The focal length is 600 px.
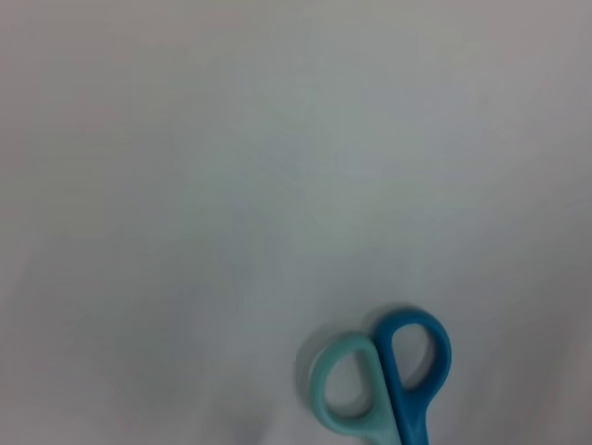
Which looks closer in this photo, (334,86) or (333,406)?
(334,86)

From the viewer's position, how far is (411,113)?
0.191 meters

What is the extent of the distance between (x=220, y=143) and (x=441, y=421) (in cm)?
12.9

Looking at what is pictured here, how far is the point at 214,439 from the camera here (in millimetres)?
194

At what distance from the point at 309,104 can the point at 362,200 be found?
3.5 centimetres

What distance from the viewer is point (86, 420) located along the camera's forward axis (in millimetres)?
180

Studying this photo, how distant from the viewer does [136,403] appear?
0.183 m

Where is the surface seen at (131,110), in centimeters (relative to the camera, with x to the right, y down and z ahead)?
(-4.5, -3.1, 16.6)

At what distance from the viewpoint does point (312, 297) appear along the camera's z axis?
0.637ft

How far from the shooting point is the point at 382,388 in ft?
0.662

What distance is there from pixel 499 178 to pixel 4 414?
0.170 metres

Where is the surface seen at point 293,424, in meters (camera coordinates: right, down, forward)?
(-0.001, 0.067, 0.202)

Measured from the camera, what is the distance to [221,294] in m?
0.185

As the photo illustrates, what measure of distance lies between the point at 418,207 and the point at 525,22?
69mm

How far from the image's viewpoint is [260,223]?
184 mm

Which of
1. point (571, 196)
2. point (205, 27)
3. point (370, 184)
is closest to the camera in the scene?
point (205, 27)

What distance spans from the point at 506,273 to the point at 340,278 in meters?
0.064

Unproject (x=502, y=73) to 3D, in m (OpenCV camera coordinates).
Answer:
(0.068, -0.049, 0.199)

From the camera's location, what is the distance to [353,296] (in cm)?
19.9

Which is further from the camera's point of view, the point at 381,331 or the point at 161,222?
the point at 381,331

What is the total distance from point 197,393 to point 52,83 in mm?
100

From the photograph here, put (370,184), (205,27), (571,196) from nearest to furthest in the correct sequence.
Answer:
(205,27) < (370,184) < (571,196)

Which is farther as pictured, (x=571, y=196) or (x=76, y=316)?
(x=571, y=196)
